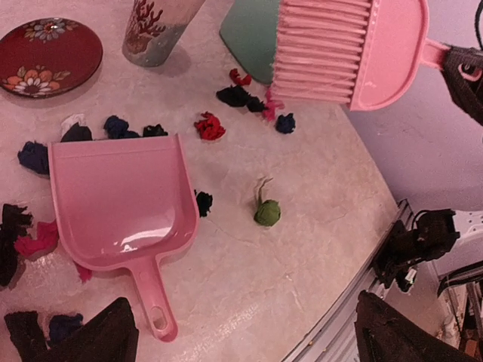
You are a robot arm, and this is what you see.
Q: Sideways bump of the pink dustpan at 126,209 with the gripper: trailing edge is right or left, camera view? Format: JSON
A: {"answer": "right"}
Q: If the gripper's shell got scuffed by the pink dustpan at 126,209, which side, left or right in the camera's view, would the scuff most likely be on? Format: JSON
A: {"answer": "left"}
